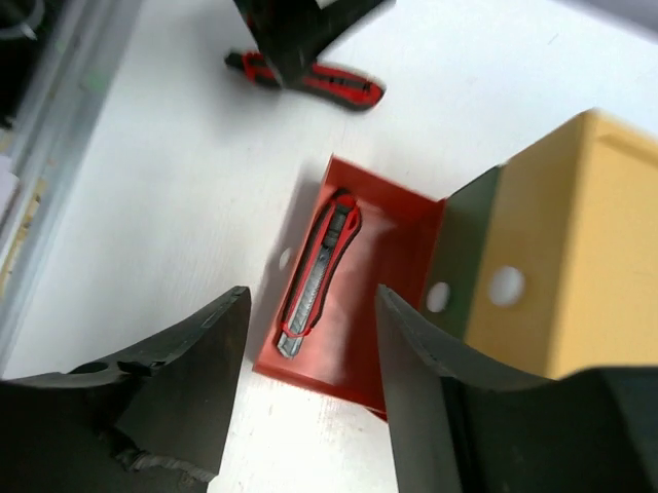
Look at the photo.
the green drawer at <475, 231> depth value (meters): 0.266
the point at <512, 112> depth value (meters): 0.466
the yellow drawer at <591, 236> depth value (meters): 0.183
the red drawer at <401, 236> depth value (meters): 0.401
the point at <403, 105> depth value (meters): 0.434
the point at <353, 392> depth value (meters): 0.357
